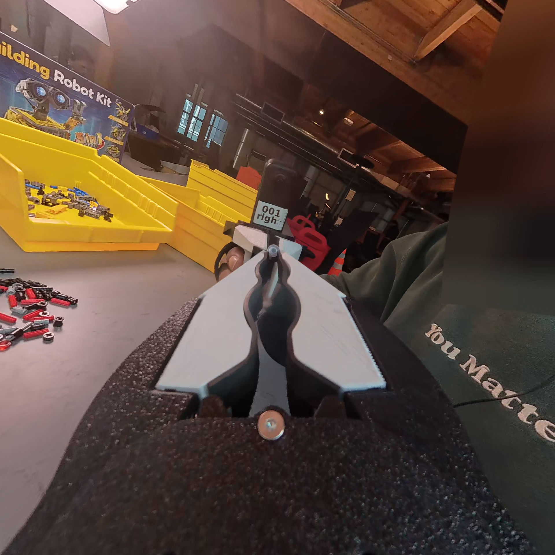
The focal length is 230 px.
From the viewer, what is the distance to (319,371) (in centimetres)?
6.8

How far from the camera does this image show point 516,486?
0.510 feet

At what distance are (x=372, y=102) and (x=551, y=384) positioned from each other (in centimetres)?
450.2

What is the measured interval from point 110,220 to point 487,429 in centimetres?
61.6

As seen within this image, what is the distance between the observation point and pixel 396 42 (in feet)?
10.06

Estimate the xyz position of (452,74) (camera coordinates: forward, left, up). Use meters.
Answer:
(3.151, -2.368, 2.751)

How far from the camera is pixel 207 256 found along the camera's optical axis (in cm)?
47.5

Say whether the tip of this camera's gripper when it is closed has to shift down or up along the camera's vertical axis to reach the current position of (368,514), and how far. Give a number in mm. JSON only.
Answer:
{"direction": "down", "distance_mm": 55}

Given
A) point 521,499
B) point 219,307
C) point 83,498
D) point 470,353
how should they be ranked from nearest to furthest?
point 83,498 < point 219,307 < point 521,499 < point 470,353

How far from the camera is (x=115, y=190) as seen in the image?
0.49 meters

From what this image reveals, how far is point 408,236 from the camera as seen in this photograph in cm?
37.9

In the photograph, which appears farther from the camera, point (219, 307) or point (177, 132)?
point (177, 132)

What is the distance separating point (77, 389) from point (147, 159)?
3.375 ft

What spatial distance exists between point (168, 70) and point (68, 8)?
4.39 metres

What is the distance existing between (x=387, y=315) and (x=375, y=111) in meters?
4.41

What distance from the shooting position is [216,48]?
3.81 metres

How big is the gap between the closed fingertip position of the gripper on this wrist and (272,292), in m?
0.03

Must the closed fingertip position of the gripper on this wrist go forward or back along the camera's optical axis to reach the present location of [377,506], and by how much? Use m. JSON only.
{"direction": "back", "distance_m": 0.112}

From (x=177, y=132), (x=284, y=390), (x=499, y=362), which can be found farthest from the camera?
(x=177, y=132)

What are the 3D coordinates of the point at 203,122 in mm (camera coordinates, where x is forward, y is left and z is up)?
(4494, 1425, 2993)

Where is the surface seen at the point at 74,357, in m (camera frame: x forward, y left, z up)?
(0.209, 0.182, -0.072)

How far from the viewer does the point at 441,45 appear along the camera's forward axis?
3000mm

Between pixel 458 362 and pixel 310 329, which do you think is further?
pixel 458 362

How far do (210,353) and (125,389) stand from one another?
0.92 inches

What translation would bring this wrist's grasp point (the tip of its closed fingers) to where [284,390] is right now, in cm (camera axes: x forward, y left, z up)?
(13.6, -0.9, -15.5)

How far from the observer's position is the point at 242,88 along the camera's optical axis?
4375mm

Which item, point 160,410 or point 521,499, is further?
point 521,499
